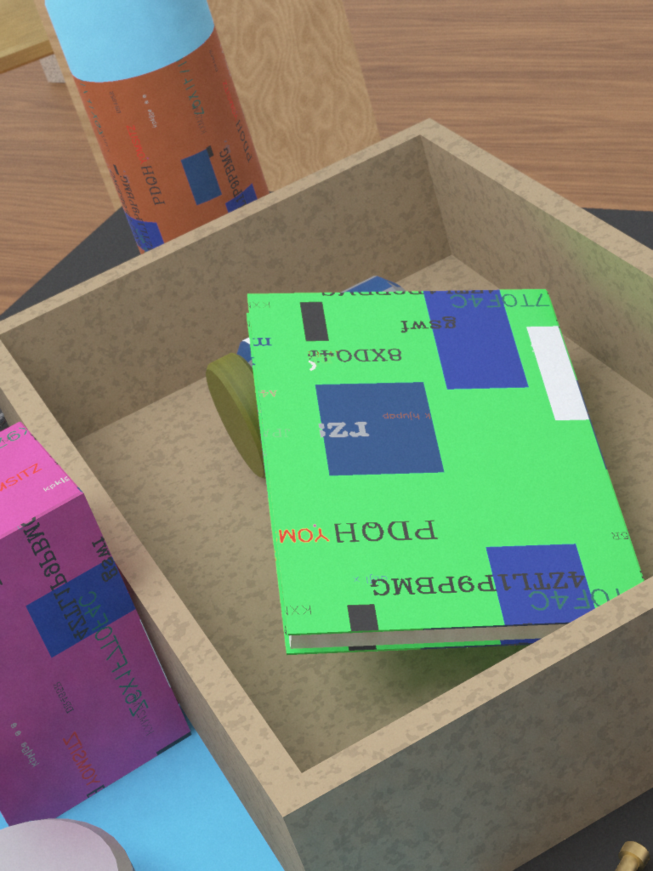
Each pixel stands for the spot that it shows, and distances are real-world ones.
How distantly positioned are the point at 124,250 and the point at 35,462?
0.418 metres

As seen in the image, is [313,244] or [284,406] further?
[313,244]

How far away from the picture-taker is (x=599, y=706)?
551 mm

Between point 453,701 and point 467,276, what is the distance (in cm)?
38.5

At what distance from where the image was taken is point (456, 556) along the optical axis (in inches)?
24.79

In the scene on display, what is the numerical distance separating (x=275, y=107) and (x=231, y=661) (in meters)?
1.776

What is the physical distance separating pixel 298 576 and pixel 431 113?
235.1cm

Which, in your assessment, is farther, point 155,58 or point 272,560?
point 155,58

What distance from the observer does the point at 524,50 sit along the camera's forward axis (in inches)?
117.56

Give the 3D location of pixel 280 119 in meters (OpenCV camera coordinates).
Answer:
(-0.065, -0.444, 2.389)

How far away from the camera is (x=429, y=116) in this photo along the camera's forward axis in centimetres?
287.7

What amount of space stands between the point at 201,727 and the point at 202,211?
1.066 ft

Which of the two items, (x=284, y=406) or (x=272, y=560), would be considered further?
(x=272, y=560)

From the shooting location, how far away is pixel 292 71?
2398 millimetres

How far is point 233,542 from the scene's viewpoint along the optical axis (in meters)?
0.750

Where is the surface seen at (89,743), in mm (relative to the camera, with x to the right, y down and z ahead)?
(-89, 116, 639)

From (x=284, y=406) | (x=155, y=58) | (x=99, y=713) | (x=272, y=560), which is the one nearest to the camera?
(x=99, y=713)

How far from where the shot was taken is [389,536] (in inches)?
25.01

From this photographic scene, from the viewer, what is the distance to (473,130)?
2.789m

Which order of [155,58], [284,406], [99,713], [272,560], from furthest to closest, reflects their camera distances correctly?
[155,58] → [272,560] → [284,406] → [99,713]

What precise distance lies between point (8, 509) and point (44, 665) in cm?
6.1

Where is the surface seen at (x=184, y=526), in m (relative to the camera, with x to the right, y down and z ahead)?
(-0.064, 0.041, 0.769)

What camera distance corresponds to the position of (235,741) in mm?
544
